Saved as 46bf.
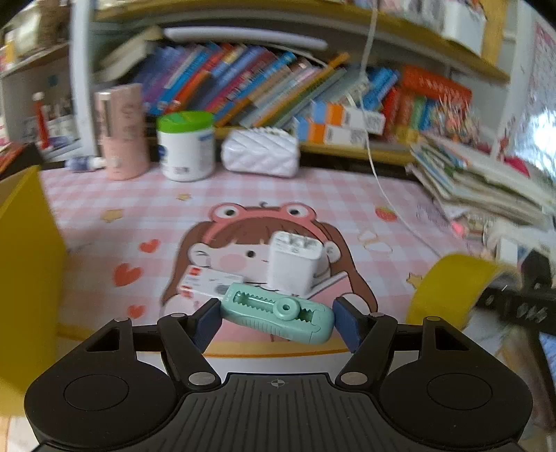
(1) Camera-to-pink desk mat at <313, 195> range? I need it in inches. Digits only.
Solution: 15.6
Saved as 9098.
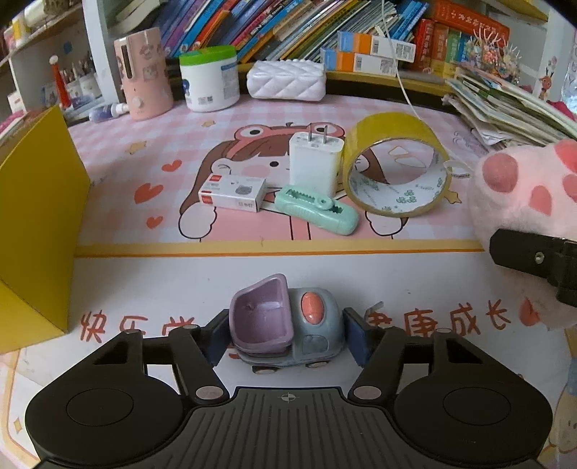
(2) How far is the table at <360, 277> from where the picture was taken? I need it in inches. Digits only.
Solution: 7.3
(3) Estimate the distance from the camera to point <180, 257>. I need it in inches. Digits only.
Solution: 7.8
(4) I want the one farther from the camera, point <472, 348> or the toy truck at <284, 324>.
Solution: toy truck at <284, 324>
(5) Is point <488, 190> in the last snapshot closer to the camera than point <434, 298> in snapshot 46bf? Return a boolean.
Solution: true
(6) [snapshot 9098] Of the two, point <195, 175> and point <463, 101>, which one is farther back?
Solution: point <463, 101>
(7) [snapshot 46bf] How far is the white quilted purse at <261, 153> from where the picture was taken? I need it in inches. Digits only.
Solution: 15.4
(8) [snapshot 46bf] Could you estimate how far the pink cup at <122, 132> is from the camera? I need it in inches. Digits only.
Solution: 13.3
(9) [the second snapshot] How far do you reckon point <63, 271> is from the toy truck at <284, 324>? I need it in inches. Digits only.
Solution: 7.9
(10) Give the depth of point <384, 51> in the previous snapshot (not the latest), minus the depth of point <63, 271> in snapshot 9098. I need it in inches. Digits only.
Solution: 13.0
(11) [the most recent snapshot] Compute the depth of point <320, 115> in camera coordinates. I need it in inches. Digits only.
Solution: 14.1
